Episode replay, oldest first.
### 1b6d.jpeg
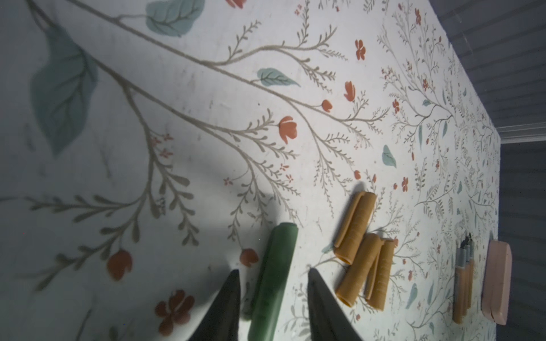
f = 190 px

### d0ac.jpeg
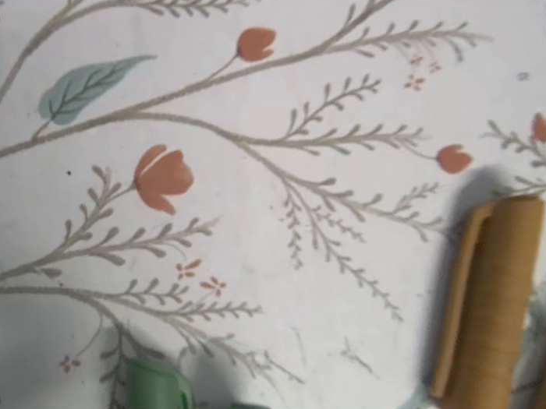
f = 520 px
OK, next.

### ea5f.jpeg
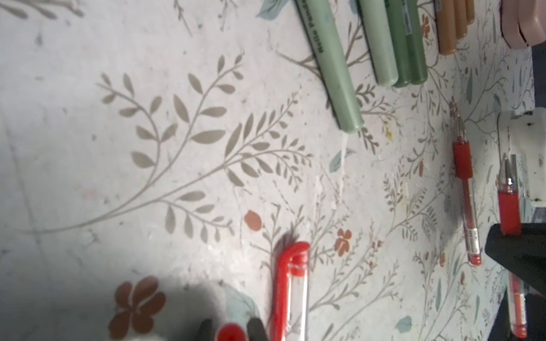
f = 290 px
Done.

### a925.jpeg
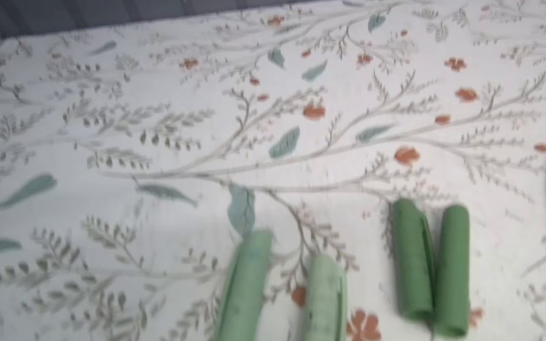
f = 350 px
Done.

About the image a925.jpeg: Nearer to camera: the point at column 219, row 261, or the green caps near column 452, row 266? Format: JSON {"result": "green caps near column 452, row 266"}
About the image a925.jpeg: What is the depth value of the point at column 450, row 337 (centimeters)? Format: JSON {"result_cm": 12}
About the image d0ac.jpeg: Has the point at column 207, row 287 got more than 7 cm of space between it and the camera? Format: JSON {"result": true}
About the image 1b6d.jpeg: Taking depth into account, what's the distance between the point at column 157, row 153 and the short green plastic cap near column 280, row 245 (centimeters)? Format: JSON {"result_cm": 7}
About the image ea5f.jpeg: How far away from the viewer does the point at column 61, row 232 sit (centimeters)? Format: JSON {"result_cm": 6}
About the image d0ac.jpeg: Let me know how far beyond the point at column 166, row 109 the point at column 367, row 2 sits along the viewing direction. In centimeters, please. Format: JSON {"result_cm": 2}
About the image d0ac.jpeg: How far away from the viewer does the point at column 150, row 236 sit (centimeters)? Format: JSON {"result_cm": 13}
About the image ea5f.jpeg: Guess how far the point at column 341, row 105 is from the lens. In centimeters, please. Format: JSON {"result_cm": 14}
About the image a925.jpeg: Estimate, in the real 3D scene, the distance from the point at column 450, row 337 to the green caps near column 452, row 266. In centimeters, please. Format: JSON {"result_cm": 3}
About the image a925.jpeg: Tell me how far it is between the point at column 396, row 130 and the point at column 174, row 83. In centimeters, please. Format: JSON {"result_cm": 17}
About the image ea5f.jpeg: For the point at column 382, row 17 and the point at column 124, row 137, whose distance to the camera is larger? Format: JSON {"result": "point at column 382, row 17"}
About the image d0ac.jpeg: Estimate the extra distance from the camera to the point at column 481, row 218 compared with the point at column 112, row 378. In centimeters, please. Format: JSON {"result_cm": 3}
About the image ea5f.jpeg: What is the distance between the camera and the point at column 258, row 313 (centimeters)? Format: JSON {"result_cm": 11}
